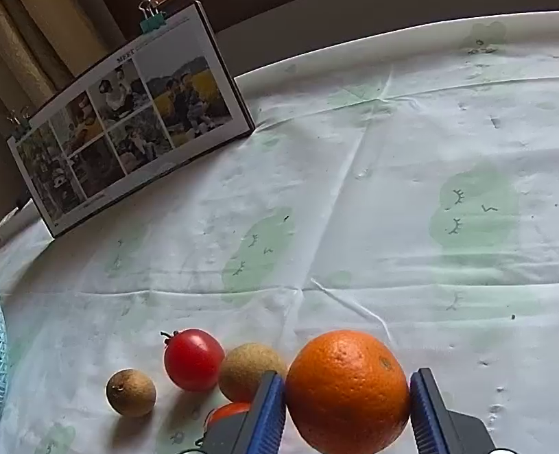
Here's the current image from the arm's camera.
- depth of the spot at pixel (206, 291): 24.5 cm
- closest to lens, the spot at pixel (541, 160) or the spot at pixel (427, 393): The spot at pixel (427, 393)
- camera range to the spot at pixel (328, 204): 24.9 cm
